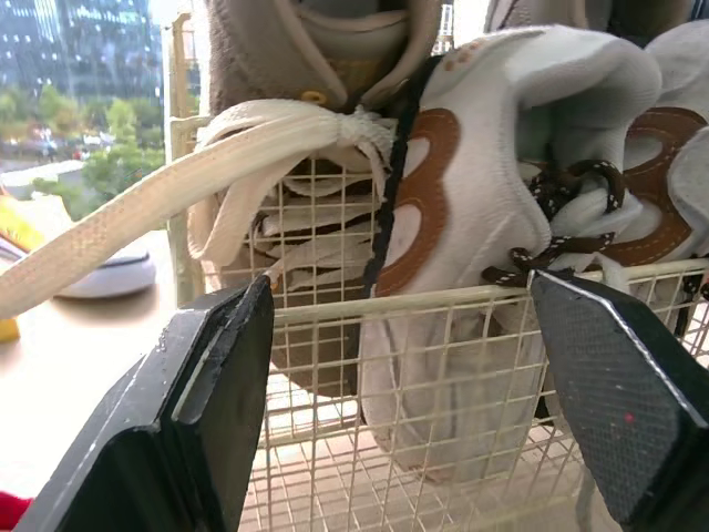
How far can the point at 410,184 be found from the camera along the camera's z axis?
141 mm

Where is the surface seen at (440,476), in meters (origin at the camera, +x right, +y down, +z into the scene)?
(0.031, 0.082, 0.170)

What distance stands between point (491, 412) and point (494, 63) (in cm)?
11.6

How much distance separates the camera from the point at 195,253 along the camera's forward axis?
163mm

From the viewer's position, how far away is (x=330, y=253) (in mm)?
198

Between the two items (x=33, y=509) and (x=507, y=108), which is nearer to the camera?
(x=33, y=509)

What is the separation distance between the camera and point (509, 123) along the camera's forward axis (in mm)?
117

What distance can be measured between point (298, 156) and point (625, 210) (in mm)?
99

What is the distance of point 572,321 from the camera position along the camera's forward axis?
85 mm

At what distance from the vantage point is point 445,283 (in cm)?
13.2

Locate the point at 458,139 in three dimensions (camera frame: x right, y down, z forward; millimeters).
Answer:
(28, -37, 127)

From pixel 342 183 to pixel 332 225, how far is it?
0.023 meters

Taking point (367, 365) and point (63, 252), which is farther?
point (367, 365)

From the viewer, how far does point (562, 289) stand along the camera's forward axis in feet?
0.296

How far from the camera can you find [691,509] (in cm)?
5.9

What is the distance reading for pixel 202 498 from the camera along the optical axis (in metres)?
0.061

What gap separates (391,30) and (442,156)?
52mm

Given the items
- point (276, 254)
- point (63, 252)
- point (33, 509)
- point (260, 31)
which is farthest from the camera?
point (276, 254)

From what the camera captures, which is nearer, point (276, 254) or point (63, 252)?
point (63, 252)

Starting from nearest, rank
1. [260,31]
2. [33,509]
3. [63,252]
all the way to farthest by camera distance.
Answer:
1. [33,509]
2. [63,252]
3. [260,31]

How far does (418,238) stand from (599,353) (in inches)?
2.76

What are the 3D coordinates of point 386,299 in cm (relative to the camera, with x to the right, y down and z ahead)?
(0.7, 0.9, 12.2)

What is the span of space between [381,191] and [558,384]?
0.301 feet
